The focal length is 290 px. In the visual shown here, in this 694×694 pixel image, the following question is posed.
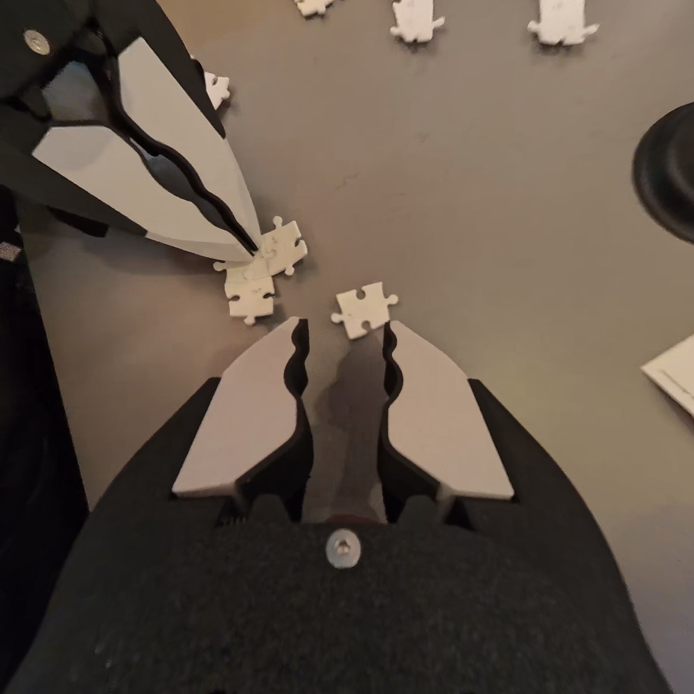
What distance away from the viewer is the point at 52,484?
0.179m

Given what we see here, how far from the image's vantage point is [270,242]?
0.597ft

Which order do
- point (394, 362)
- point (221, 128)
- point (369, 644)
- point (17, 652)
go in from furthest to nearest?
point (17, 652)
point (221, 128)
point (394, 362)
point (369, 644)

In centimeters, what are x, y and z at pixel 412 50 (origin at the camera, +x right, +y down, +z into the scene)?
(4.4, -19.9, 19.5)

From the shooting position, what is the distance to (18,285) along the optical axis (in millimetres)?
214

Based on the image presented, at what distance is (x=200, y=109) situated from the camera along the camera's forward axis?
0.132m

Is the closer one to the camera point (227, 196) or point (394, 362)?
point (394, 362)

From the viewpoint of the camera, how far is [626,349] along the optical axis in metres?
0.154

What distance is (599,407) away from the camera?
151 millimetres

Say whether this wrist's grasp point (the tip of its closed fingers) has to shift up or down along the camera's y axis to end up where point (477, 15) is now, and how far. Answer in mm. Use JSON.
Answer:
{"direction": "up", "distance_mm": 209}

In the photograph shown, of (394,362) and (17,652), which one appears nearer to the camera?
(394,362)

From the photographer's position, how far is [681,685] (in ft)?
0.428

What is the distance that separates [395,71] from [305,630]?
0.274 m

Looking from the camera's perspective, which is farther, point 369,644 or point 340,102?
point 340,102

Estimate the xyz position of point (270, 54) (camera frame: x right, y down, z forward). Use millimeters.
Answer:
(-54, -209, 207)

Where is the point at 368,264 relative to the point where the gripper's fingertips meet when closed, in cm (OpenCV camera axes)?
(1.4, -4.0, 3.4)

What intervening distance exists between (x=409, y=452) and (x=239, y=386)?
5.2cm

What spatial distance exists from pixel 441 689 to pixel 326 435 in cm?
13.1

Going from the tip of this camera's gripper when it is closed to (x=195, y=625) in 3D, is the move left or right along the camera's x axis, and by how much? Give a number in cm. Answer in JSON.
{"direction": "left", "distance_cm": 2.1}

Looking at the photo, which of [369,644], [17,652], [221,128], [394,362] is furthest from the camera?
[17,652]

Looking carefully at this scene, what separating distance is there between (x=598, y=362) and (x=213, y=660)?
0.193 metres

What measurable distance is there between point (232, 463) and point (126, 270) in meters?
0.193

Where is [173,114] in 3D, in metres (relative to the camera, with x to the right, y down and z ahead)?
(-0.076, -0.101, 0.127)

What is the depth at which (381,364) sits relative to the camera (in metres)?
0.167

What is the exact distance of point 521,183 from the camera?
0.173 m

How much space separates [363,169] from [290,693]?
218 millimetres

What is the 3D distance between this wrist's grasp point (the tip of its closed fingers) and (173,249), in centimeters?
13.6
